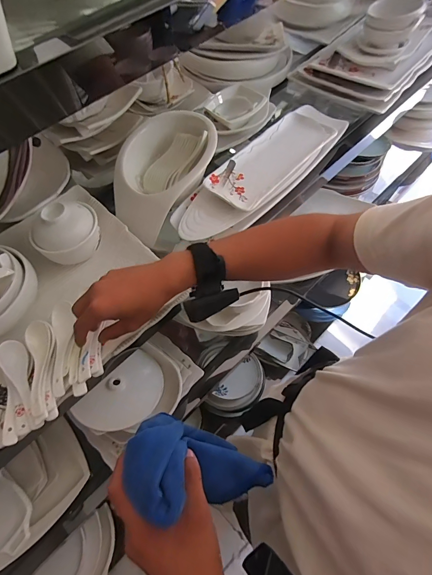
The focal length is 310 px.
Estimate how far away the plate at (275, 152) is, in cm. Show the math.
Edges: (223, 201), (329, 117)
Real size: about 27.5 cm
Size in pixels = sqrt((329 - 223)^2 + (201 - 117)^2) = 135 px
Distance = focal length * real size / size in pixels = 310 * 27.5 / 135 = 63.1 cm
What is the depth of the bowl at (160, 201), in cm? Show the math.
Edges: (206, 116), (129, 230)
Real size: about 27.8 cm
Size in pixels = sqrt((206 - 129)^2 + (230 - 116)^2) = 138 px
Distance = focal length * real size / size in pixels = 310 * 27.8 / 138 = 62.4 cm
